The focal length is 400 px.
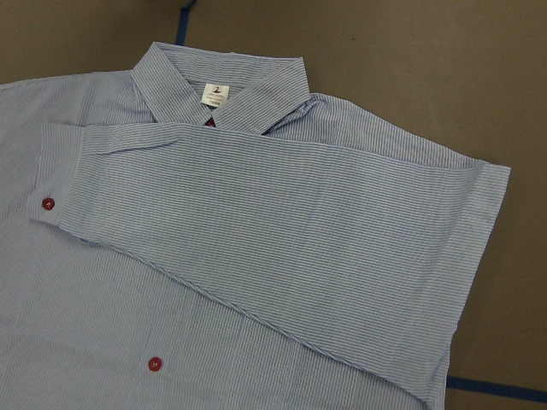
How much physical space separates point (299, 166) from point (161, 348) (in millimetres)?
216

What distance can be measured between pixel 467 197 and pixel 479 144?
5.9 cm

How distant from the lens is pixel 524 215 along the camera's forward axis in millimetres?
360

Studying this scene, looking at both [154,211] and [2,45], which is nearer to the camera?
[154,211]

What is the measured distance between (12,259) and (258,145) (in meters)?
0.276

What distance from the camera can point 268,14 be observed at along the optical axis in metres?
0.424

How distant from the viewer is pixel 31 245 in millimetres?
402

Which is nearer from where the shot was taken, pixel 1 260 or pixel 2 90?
pixel 1 260

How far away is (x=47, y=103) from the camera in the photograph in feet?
1.412

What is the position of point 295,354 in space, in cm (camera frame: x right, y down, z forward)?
(1.8, 13.3, 35.0)

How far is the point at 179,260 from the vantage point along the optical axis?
382 mm

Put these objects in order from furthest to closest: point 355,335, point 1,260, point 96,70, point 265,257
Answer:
point 96,70 > point 1,260 > point 265,257 > point 355,335

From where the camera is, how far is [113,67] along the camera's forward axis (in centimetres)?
43.2

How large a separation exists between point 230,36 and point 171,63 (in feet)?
0.228

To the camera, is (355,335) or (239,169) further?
(239,169)

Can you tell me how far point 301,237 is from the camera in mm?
374

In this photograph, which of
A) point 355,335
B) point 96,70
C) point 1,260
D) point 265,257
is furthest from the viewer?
point 96,70

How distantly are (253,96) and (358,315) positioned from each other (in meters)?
0.236

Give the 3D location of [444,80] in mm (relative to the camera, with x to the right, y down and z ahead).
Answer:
(168, -122, 391)

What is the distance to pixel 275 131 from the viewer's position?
406 mm

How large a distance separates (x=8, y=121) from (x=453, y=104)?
46.8 cm

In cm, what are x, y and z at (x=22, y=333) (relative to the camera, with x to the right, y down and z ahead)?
(-24.7, 12.7, 38.6)

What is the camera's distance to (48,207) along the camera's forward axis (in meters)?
0.405
